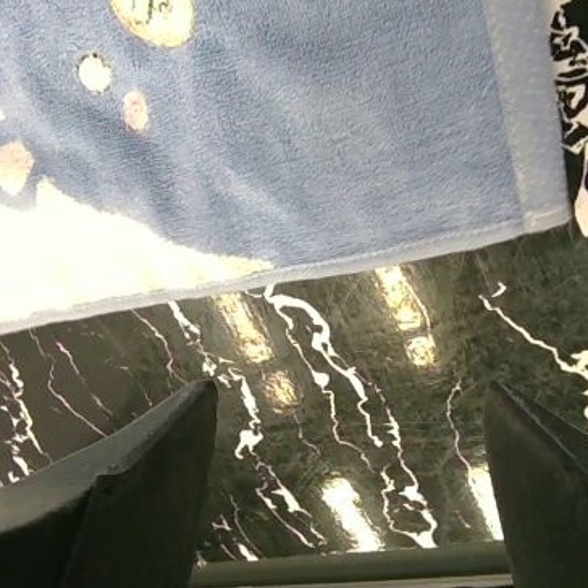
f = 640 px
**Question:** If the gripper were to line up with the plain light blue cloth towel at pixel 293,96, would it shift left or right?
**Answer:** left

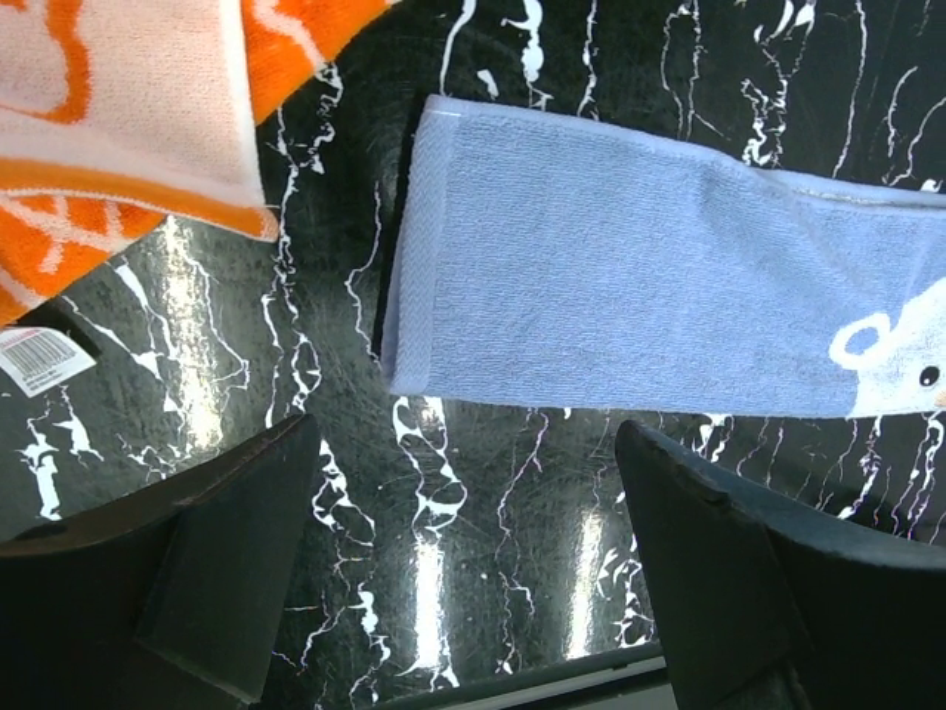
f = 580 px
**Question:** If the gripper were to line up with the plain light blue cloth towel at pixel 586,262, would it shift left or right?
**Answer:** right

